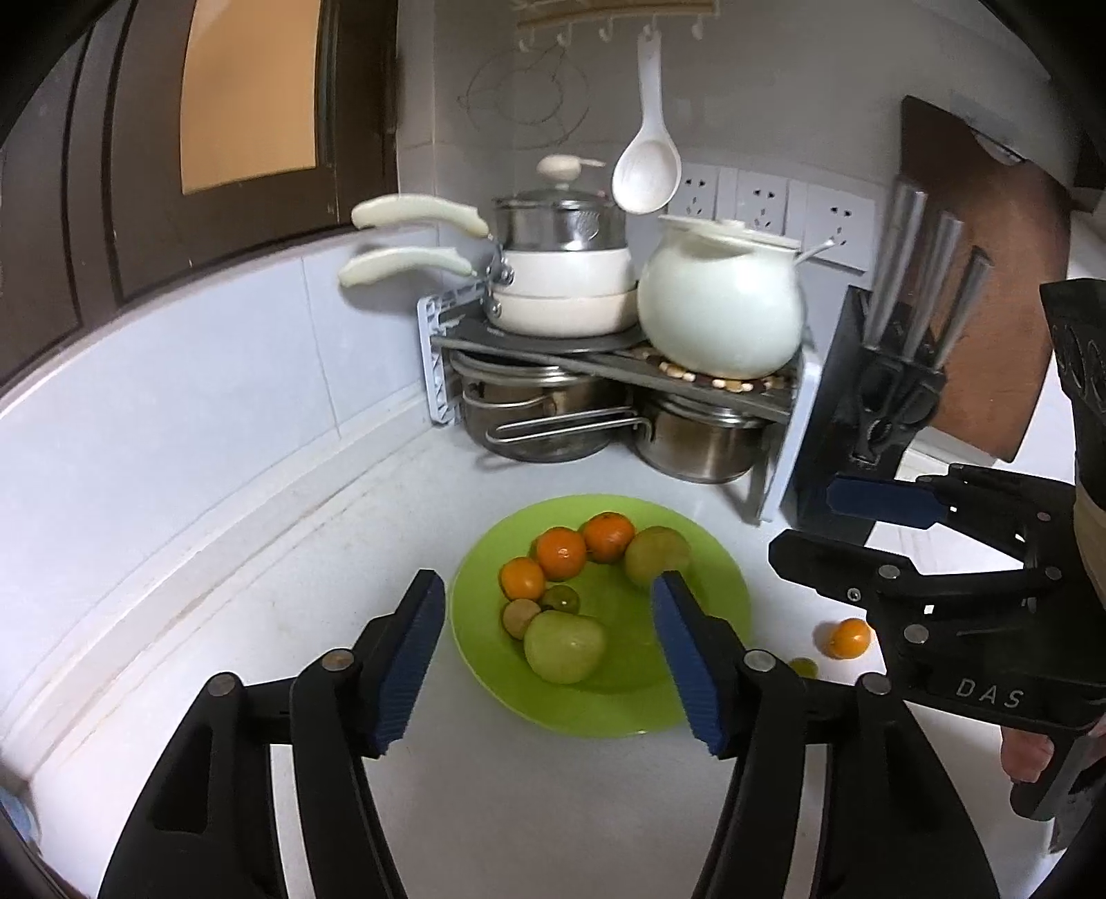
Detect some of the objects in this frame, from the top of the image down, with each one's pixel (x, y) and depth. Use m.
1. white ladle: [648, 175], 0.337 m
2. stainless steel pot: [558, 220], 0.355 m
3. white ceramic pot: [547, 274], 0.371 m
4. white ceramic pot: [718, 299], 0.286 m
5. white ceramic pot: [573, 317], 0.385 m
6. stainless steel pot: [518, 411], 0.413 m
7. stainless steel pot: [686, 439], 0.408 m
8. brown round fruit: [607, 536], 0.324 m
9. brown round fruit: [560, 552], 0.309 m
10. brown round fruit: [520, 578], 0.296 m
11. brown round fruit: [517, 615], 0.274 m
12. brown round fruit: [851, 638], 0.238 m
13. green plate: [632, 691], 0.243 m

